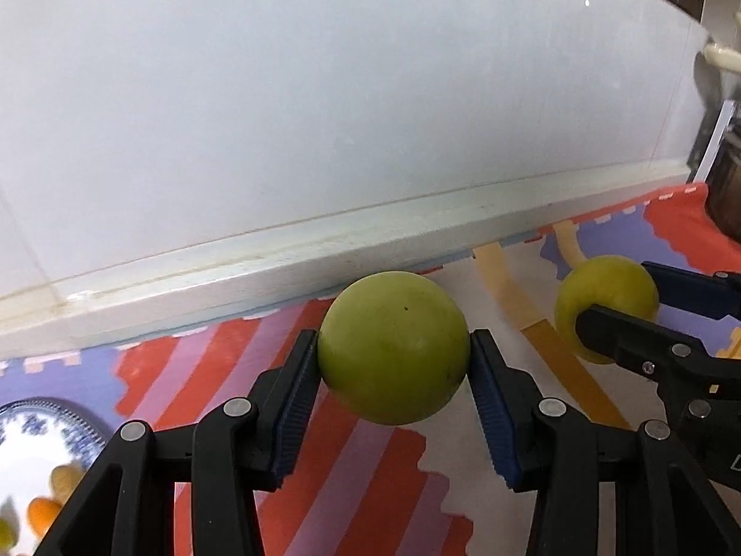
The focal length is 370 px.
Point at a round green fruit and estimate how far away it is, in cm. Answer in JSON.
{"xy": [393, 347], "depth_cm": 9.4}
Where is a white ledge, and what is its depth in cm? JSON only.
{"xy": [277, 256], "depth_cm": 22.4}
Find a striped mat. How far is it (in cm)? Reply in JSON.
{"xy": [337, 484], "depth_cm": 16.0}
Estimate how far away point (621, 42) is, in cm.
22.9
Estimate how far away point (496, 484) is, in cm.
16.1
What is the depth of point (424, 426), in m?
0.19
